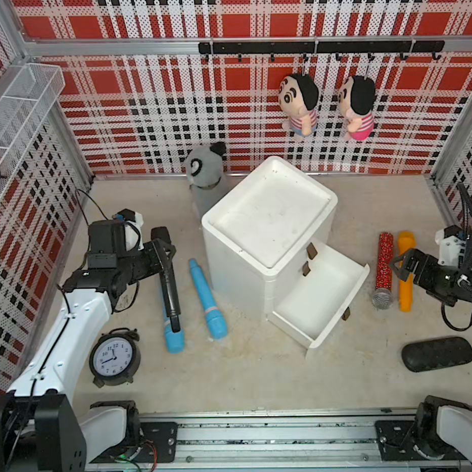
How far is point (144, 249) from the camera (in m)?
0.753
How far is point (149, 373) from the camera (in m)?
0.843
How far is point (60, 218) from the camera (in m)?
1.121
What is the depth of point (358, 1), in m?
0.857
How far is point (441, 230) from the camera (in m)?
0.767
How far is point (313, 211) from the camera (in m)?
0.828
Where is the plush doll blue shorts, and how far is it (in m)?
(298, 93), 0.929 m
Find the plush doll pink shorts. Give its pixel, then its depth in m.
(357, 96), 0.956 m
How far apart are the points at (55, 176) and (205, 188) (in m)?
0.457
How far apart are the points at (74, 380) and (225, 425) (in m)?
0.429
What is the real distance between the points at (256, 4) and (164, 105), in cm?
38.2
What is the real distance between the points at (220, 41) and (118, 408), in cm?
82.4
